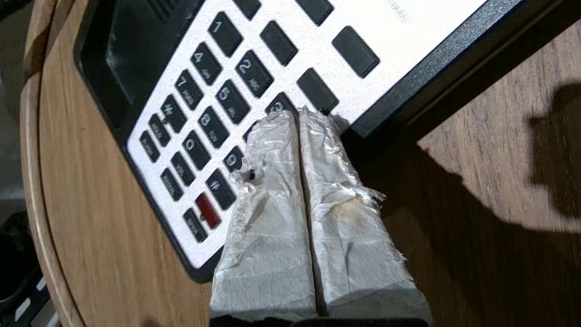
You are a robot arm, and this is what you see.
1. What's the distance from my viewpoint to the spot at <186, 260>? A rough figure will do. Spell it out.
nineteen centimetres
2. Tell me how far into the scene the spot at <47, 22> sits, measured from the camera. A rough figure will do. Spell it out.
thirty centimetres
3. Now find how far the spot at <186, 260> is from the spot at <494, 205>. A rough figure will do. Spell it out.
thirteen centimetres
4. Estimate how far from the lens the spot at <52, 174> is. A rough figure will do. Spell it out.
thirty-one centimetres
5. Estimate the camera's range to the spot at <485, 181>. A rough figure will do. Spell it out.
fifteen centimetres
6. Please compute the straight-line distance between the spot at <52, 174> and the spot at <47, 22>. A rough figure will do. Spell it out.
twelve centimetres
